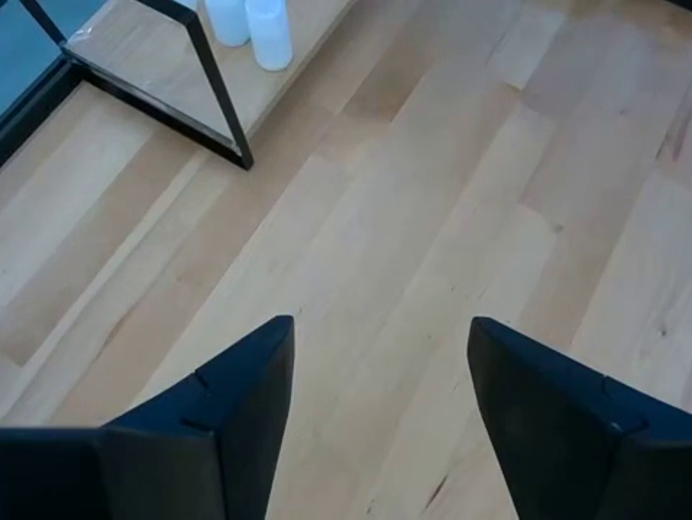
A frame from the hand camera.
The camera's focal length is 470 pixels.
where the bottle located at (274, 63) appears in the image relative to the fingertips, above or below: above
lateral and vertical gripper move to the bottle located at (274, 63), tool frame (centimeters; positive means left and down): 7, -8
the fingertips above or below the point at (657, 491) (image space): above
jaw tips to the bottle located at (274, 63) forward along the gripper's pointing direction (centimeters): 35
